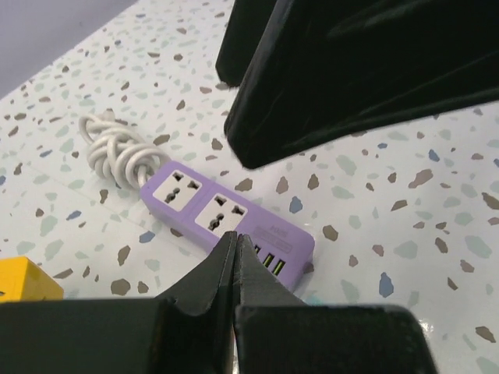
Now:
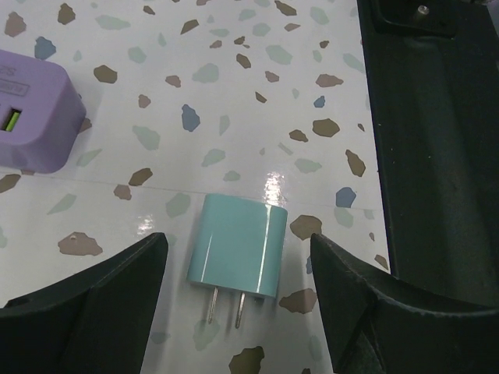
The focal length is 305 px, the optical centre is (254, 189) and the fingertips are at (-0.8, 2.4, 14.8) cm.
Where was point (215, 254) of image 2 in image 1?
out of view
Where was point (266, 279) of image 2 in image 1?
out of view
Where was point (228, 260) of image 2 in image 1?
out of view
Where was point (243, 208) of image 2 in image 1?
out of view
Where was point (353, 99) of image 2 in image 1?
out of view
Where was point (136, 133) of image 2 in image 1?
[342, 286]
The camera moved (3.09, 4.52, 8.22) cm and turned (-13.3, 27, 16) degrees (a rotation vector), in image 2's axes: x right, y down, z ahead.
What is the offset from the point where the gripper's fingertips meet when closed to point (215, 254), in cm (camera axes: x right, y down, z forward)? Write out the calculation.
Same point in image 1: out of view, so can't triangulate
Estimated depth ~ 13.5 cm
Right of the camera = (x - centre x) * depth / focal length = (215 - 254) * 13.5 / 305 = -1.7 cm
Down from the camera = (y - centre y) * depth / focal length = (254 - 189) * 13.5 / 305 = 2.9 cm
From the fingertips = (right, down, depth) - fingertips = (-1.7, 2.9, 13.5) - (-0.8, 2.4, 14.8) = (-0.9, 0.5, -1.3) cm
Between the fingers? yes
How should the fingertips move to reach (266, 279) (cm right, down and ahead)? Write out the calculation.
Same point in image 1: out of view, so can't triangulate
Estimated depth ~ 13.7 cm
Right of the camera = (x - centre x) * depth / focal length = (266 - 254) * 13.7 / 305 = 0.5 cm
Down from the camera = (y - centre y) * depth / focal length = (279 - 189) * 13.7 / 305 = 4.0 cm
From the fingertips = (right, down, depth) - fingertips = (0.5, 4.0, 13.7) - (-0.8, 2.4, 14.8) = (1.3, 1.6, -1.1) cm
Between the fingers? yes
